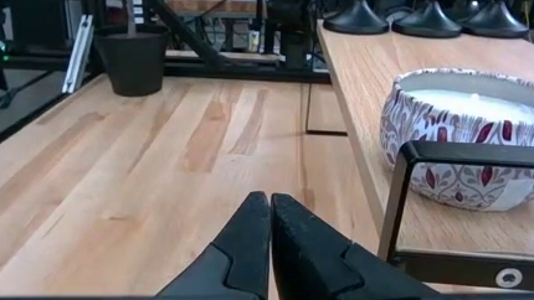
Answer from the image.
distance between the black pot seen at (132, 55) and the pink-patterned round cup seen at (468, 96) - 53cm
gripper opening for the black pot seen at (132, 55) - 9cm
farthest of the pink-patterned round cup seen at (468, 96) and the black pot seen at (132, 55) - the black pot
